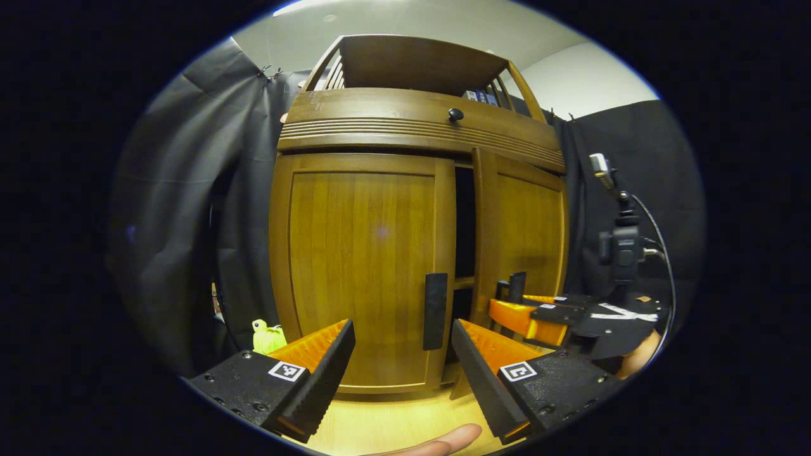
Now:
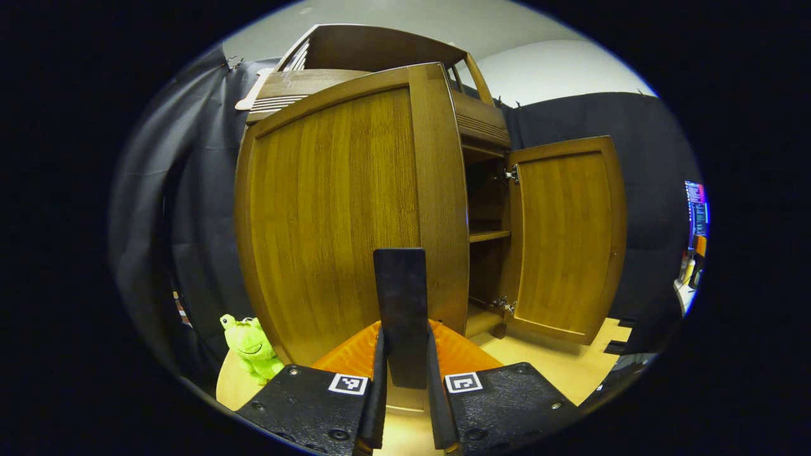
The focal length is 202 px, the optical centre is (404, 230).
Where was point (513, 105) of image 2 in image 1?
[566, 117]
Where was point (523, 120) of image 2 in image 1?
[577, 134]
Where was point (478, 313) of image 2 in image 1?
hidden
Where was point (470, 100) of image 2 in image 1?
[517, 117]
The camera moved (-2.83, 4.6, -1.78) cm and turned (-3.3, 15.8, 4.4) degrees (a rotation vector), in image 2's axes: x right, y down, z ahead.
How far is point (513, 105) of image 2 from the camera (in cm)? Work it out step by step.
Match in image 1: (566, 117)
Lens distortion: too large to triangulate
Estimated depth ≈ 101.3 cm
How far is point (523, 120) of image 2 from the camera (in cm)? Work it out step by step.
Match in image 1: (577, 134)
Lens distortion: too large to triangulate
Estimated depth ≈ 101.3 cm
